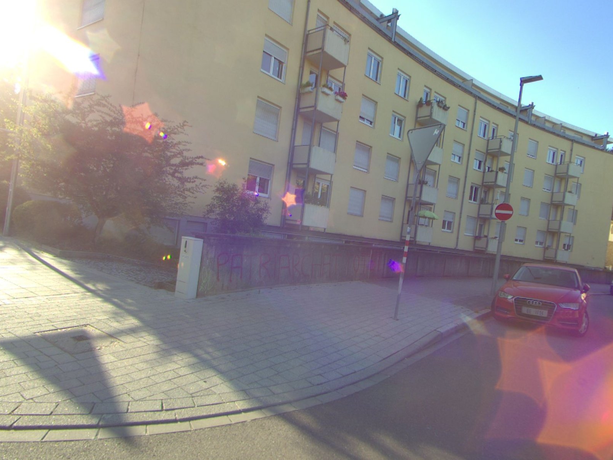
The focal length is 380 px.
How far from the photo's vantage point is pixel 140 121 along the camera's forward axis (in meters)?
12.8

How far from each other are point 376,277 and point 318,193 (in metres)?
12.5

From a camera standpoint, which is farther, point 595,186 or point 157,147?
point 595,186

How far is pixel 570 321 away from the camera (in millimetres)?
7513

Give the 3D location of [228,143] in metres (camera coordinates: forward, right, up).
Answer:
(16.69, -3.34, 3.62)

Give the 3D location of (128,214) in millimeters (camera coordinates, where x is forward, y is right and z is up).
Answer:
(11222, -5134, 412)

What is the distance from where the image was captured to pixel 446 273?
52.3ft

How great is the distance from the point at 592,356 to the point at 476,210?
2835 centimetres

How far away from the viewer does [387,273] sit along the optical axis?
12262mm

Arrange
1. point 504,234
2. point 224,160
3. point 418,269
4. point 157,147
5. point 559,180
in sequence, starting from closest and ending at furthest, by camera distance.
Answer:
point 157,147 < point 418,269 < point 224,160 < point 504,234 < point 559,180

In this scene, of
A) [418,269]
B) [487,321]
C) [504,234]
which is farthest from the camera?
[504,234]

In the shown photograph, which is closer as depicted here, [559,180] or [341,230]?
[341,230]

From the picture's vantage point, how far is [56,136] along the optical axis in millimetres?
9898

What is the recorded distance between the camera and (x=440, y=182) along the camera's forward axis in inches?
1161

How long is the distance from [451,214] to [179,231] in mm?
23237

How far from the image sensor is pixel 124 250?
11.8 m

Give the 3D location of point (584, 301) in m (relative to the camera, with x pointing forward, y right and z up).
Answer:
(7.74, 5.93, -1.47)

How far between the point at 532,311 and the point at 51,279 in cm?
933

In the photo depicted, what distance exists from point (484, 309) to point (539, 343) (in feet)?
8.44

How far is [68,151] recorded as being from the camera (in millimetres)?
10050

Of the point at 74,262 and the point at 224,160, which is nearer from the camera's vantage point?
the point at 74,262

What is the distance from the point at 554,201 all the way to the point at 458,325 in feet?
124

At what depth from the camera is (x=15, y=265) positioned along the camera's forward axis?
7.73 m
